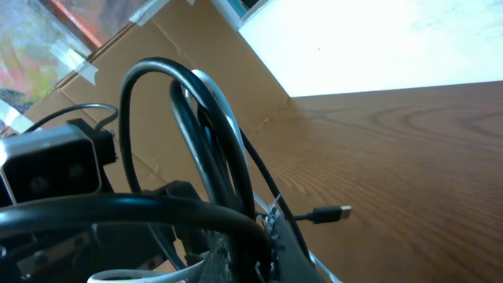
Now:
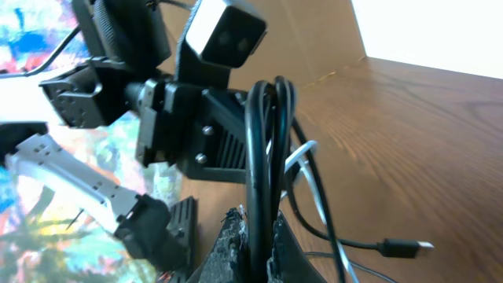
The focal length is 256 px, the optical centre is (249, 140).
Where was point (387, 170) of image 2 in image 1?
[330, 193]
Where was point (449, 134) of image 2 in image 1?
[366, 145]
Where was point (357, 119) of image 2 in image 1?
[296, 155]
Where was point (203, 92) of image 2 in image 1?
moved
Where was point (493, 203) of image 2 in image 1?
[411, 192]
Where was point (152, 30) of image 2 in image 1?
moved
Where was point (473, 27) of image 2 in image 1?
[350, 59]
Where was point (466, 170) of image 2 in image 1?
[386, 172]
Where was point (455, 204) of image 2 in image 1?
[387, 204]
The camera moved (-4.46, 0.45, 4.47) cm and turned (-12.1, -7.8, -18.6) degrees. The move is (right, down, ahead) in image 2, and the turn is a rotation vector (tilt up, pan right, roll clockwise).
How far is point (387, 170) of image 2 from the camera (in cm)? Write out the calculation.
In image 1: (330, 193)
Lens distortion: small
Corrected for the turn = (330, 193) rotated by (12.1, 7.8, 18.6) degrees = (353, 169)
Shift in x = 353 - 387 = -34 px
Pixels from centre = 353 - 249 = 104 px
Depth = (focal length * move right - pixels from centre * move ahead) / shift = (256 * (-4.46) - 104 * 4.47) / (-34) = (-1141.76 - 464.88) / (-34) = -1606.64 / (-34) = 47.3 cm
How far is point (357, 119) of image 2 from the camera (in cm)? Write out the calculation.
In image 1: (296, 155)
Lens distortion: small
Corrected for the turn = (296, 155) rotated by (12.1, 7.8, 18.6) degrees = (334, 122)
Shift in x = 334 - 357 = -23 px
Pixels from centre = 334 - 249 = 85 px
Depth = (focal length * move right - pixels from centre * move ahead) / shift = (256 * (-4.46) - 85 * 4.47) / (-23) = (-1141.76 - 379.95) / (-23) = -1521.71 / (-23) = 66.2 cm
